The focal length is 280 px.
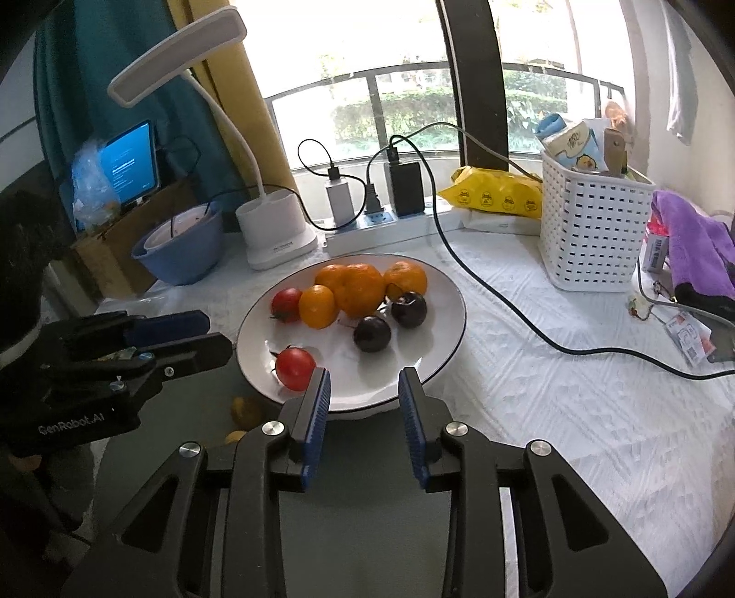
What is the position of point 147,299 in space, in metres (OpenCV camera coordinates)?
(-0.351, -0.003, 0.363)

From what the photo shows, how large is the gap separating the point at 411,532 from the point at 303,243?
0.344 meters

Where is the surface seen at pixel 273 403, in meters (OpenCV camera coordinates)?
(-0.054, 0.060, 0.155)

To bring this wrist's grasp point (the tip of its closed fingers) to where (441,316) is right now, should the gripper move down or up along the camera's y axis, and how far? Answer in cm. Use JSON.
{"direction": "up", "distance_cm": 2.5}

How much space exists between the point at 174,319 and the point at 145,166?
0.480m

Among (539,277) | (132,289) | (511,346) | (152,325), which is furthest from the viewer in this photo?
(132,289)

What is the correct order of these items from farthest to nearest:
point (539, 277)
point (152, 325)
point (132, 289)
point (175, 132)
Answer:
1. point (175, 132)
2. point (132, 289)
3. point (539, 277)
4. point (152, 325)

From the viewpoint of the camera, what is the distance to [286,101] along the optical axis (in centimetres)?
150.4

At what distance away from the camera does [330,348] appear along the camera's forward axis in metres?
0.219

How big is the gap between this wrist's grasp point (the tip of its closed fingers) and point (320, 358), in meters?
0.091

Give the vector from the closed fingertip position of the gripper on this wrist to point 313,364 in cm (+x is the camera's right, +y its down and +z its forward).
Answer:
(-3.3, 0.4, 5.0)

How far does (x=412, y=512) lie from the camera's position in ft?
0.390

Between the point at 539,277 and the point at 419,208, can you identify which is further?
the point at 419,208

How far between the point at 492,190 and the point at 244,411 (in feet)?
1.111

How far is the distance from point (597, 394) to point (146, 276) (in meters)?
0.599

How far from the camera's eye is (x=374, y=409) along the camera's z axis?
0.145 metres

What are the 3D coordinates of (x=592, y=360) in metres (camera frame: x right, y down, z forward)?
(0.173, 0.045, 0.158)

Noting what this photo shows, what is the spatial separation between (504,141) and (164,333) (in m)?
0.448

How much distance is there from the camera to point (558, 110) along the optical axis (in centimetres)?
120.2

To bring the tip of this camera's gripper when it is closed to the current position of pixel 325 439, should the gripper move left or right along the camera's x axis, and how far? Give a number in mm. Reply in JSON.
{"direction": "left", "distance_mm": 26}

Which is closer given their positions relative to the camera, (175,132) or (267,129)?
(267,129)

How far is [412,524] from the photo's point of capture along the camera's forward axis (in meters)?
0.113

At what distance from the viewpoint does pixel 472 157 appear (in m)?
0.355

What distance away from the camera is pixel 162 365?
10.4cm

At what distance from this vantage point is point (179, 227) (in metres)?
0.390

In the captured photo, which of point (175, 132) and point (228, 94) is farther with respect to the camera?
point (175, 132)

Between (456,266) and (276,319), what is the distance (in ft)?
0.614
